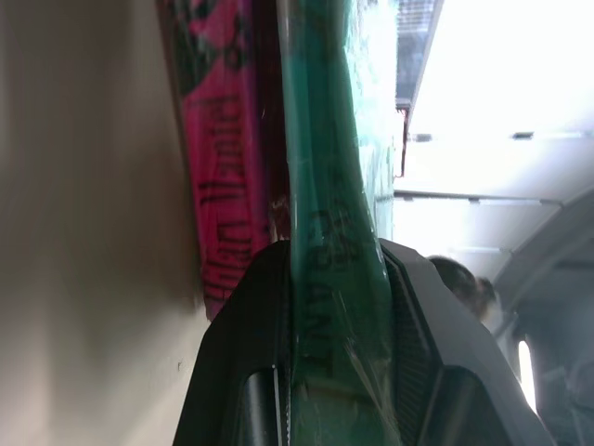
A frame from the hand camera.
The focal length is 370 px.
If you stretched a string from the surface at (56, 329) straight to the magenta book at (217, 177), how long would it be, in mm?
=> 48 mm.
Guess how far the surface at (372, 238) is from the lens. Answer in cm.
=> 7.0 cm.
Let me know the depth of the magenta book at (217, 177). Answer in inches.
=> 3.7 in.
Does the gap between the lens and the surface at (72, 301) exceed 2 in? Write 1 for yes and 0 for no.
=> 1
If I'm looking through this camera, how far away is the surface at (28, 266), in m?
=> 0.066 m.
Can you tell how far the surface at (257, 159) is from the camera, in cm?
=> 8.9 cm.
